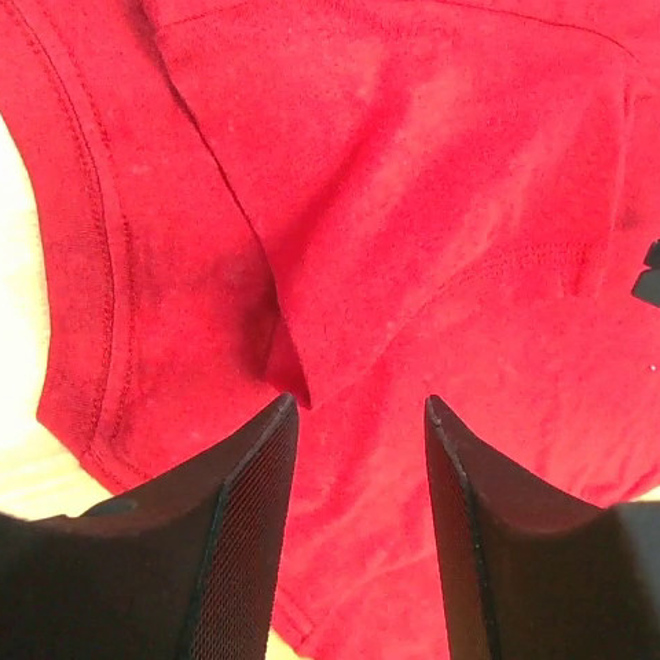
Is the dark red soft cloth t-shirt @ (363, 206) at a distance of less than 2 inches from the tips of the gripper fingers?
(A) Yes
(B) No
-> B
